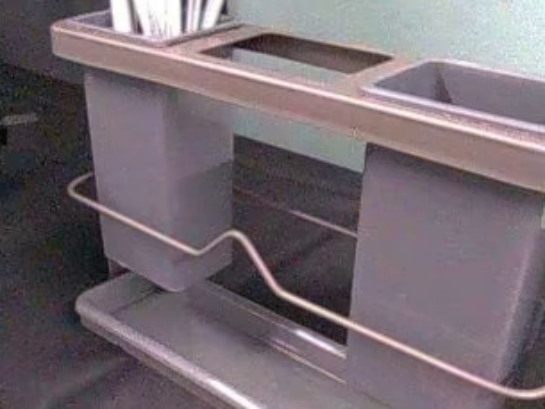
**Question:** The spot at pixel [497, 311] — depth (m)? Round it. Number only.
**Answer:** 0.23

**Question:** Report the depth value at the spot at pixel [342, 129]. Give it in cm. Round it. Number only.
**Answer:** 23

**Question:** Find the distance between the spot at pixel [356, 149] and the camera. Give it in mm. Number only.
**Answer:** 915

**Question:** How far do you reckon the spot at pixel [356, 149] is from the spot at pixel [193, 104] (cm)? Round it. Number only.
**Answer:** 63

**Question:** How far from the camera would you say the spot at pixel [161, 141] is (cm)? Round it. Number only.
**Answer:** 30

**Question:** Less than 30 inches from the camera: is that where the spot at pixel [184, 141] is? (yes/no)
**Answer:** Yes.

